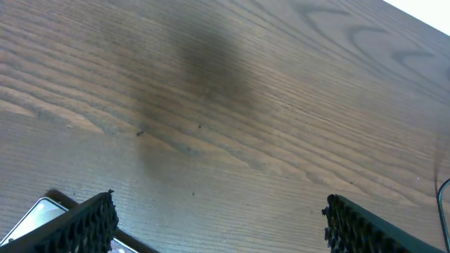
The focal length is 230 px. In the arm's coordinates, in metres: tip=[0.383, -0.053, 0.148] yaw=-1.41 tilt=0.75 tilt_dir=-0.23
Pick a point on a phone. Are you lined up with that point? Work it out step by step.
Phone: pixel (46, 210)
Going straight down, the gripper lands at: (175, 190)
Offset right in the picture ≈ -0.110 m
Offset up in the picture ≈ -0.016 m
Picture right, in the arm's axes = (cos(yaw), sin(yaw)) = (cos(-1.41), sin(-1.41)) = (0.160, -0.987)
Picture up, in the arm's axes = (-sin(yaw), cos(yaw)) = (0.987, 0.160)
Move = offset right × picture right + offset up × picture up = -0.110 × (0.160, -0.987) + (-0.016) × (0.987, 0.160) = (-0.033, 0.106) m
New position = tip + move = (0.383, -0.053) + (-0.033, 0.106) = (0.350, 0.053) m
Length of the move = √((-0.033)² + 0.106²) = 0.111 m
Lined up (within 0.02 m)? 0.111 ≥ 0.02, so no
